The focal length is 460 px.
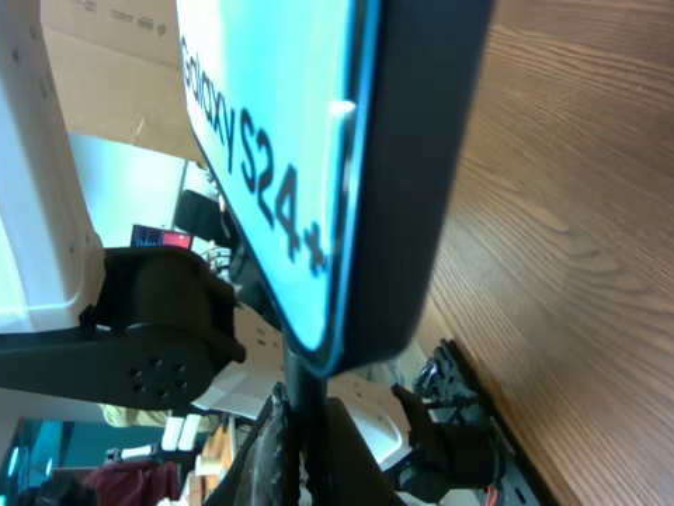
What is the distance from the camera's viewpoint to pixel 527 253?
1.661 feet

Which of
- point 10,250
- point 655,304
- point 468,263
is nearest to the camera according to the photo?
point 10,250

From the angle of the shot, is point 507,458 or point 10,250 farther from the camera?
point 507,458

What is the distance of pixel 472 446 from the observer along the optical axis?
1.478ft

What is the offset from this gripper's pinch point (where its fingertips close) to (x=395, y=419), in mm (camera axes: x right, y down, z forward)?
(55, 110, 304)

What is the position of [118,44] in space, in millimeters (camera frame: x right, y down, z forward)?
(-335, -321, 680)

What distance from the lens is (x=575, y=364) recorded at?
1.404 feet

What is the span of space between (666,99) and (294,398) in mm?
461

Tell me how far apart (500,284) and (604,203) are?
143 mm

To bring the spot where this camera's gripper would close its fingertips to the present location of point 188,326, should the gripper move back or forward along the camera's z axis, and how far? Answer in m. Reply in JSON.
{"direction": "forward", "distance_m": 0.171}

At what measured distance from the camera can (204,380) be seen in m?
0.281

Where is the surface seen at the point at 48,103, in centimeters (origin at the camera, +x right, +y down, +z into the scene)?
(-14.0, -7.3, 21.3)

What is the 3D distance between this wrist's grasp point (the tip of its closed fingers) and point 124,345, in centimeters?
19.3

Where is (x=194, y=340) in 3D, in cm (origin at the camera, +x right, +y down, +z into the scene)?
(-8.4, 5.2, 26.6)

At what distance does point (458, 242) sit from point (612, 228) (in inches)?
8.48

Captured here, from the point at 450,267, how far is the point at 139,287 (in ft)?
1.468

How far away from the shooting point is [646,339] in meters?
0.377

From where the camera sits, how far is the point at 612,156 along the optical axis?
1.435 feet

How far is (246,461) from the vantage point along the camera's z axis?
0.212 feet

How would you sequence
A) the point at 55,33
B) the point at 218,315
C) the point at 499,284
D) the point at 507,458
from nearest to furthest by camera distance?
1. the point at 218,315
2. the point at 507,458
3. the point at 499,284
4. the point at 55,33

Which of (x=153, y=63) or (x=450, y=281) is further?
(x=153, y=63)

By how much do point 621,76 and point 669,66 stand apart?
0.044 meters

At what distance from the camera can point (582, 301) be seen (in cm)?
43.5

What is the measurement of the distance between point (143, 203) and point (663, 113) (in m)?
3.282

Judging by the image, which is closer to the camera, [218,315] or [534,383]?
[218,315]

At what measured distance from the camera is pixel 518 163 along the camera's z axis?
54.5 cm

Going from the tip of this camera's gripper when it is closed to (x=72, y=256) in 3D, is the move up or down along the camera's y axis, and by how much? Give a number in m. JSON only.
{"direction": "up", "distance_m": 0.033}
